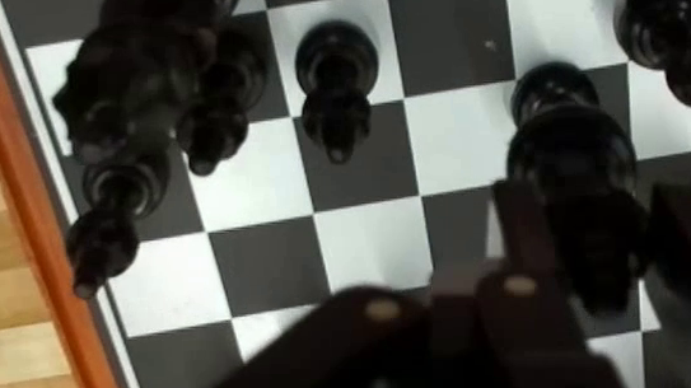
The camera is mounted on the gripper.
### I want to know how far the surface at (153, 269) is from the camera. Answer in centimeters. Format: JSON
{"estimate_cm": 35.1}

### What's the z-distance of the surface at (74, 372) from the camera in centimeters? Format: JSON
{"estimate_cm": 38.1}

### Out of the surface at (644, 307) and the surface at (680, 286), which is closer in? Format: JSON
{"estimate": "surface at (680, 286)"}

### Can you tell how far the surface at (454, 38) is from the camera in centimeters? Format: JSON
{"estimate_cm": 30.9}

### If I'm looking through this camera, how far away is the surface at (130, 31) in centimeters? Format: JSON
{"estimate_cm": 21.9}

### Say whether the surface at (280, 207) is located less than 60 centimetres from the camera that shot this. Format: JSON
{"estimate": true}

